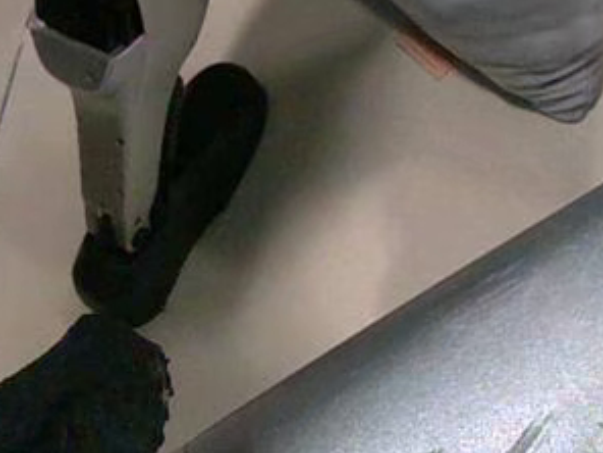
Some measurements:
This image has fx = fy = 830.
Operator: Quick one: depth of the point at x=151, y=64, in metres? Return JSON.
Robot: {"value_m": 0.436}
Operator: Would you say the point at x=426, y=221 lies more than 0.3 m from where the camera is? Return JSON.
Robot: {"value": true}
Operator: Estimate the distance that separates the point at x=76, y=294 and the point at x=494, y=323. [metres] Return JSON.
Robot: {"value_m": 0.541}
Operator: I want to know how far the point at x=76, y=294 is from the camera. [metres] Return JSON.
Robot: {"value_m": 0.613}
